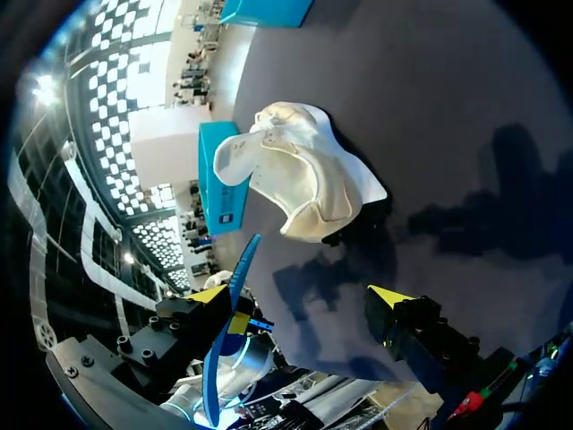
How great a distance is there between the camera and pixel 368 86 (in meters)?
0.186

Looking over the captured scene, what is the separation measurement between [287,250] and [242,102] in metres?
0.526

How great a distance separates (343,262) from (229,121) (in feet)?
2.261

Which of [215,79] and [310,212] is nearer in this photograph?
[310,212]

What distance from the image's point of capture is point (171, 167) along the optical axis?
4.559 m

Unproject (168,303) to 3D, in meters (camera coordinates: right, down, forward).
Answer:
(-0.062, 0.040, 0.068)

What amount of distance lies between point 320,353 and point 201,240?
7.356m

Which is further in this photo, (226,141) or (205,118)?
(205,118)

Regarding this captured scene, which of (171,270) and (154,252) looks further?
(171,270)

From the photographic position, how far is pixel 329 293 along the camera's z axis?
1.134ft

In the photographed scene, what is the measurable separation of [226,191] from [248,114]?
10.26 inches

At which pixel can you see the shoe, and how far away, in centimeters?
(303, 178), 27.0 centimeters

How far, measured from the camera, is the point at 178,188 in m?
6.090

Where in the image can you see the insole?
(211, 381)

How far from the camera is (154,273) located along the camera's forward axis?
6.153 m

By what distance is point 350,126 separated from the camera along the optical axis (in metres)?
0.230

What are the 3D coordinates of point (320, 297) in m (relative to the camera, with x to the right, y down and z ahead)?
(0.046, 0.164, 0.373)

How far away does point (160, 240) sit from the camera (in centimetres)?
620.5

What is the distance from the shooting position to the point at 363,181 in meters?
0.207
